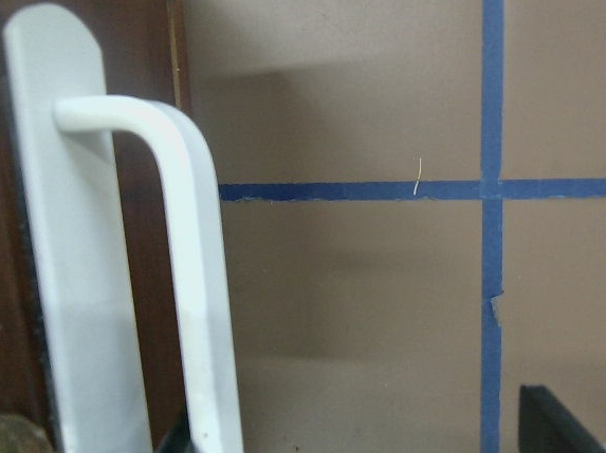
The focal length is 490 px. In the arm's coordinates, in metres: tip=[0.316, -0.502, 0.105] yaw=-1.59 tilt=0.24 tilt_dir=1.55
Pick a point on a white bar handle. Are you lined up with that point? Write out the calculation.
White bar handle: pixel (191, 283)
Where the gripper would land: (400, 308)
Gap right in the image ~ -0.036 m
Gap up in the image ~ 0.046 m
Image right, in the arm's axes = (cos(yaw), sin(yaw)) = (cos(-1.59), sin(-1.59)) = (-0.019, -1.000)
Image up, in the arm's axes = (-sin(yaw), cos(yaw)) = (1.000, -0.019)
Move = gap right * image right + gap up * image up = -0.036 * (-0.019, -1.000) + 0.046 * (1.000, -0.019) = (0.047, 0.035) m
Target = tip + move = (0.316, -0.502) + (0.047, 0.035) = (0.363, -0.467) m
Distance to move = sqrt(0.047**2 + 0.035**2) = 0.059 m
Lined up (within 0.02 m)? 0.059 >= 0.02, so no
